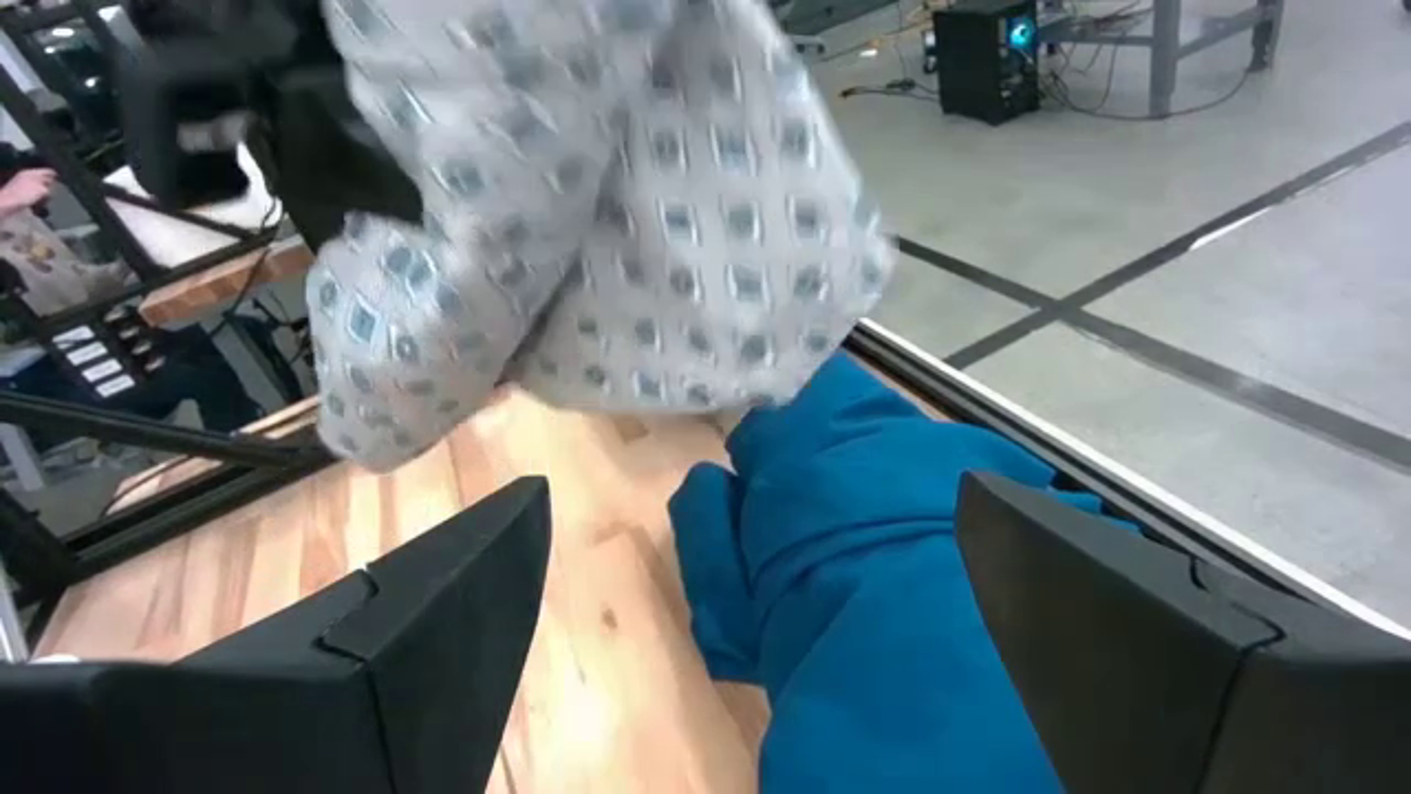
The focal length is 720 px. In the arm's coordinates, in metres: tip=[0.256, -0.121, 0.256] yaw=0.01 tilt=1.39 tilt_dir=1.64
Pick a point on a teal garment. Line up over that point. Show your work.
Teal garment: at (882, 576)
Going straight down, the gripper lands: below the image
Offset right in the image ~ 0.017 m
Offset up in the image ~ 0.153 m
Image right, in the arm's axes = (cos(yaw), sin(yaw)) = (cos(0.01), sin(0.01)) = (1.000, 0.010)
Image up, in the arm's axes = (-sin(yaw), cos(yaw)) = (-0.010, 1.000)
Move = offset right * image right + offset up * image up = 0.017 * (1.000, 0.010) + 0.153 * (-0.010, 1.000) = (0.015, 0.153) m
Target = tip + move = (0.256, -0.121) + (0.015, 0.153) = (0.271, 0.032) m
Length of the move = sqrt(0.015**2 + 0.153**2) = 0.154 m
Lined up to begin with (within 0.02 m)? 0.154 >= 0.02, so no
